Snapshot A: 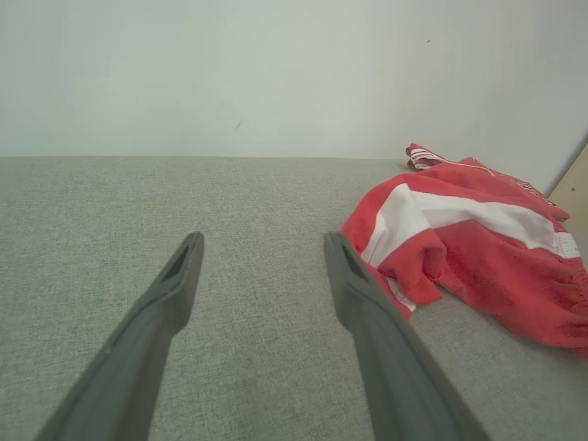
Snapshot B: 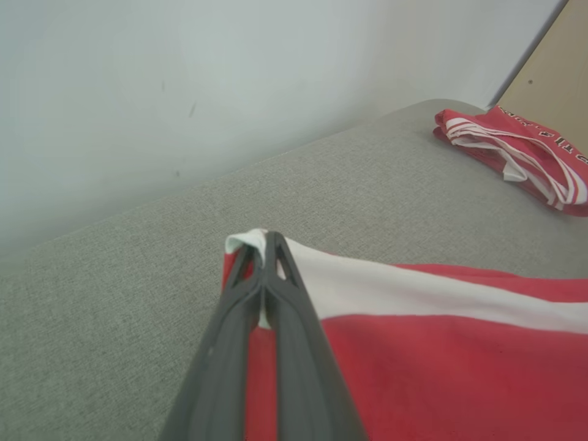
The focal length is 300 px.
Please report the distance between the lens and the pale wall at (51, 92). ~0.253 m
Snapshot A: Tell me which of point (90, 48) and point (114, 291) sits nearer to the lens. point (114, 291)
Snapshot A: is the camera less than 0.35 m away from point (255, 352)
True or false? true
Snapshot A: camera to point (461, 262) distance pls ~0.251 m
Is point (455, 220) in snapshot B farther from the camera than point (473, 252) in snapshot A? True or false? true
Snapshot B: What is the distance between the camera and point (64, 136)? ~0.282 m
